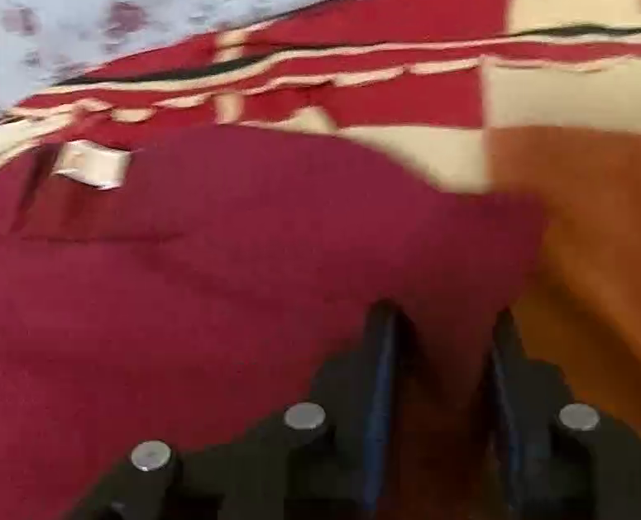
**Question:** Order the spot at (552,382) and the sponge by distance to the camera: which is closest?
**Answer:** There isn't a sponge in this view.

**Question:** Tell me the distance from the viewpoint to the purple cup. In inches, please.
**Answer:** I'd need a view that shows the purple cup, and this one doesn't.

